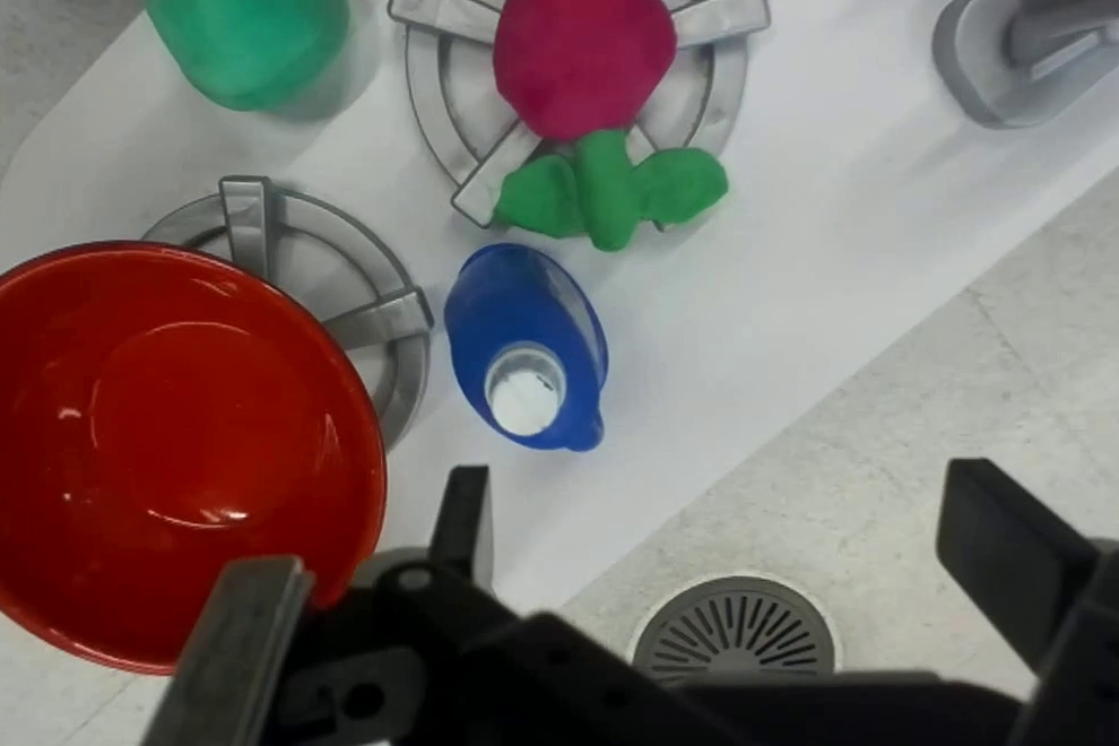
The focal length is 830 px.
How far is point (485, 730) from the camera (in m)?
0.097
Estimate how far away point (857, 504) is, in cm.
82.6
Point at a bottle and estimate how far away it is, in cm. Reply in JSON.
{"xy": [251, 46], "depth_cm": 27.7}
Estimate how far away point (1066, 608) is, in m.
0.124
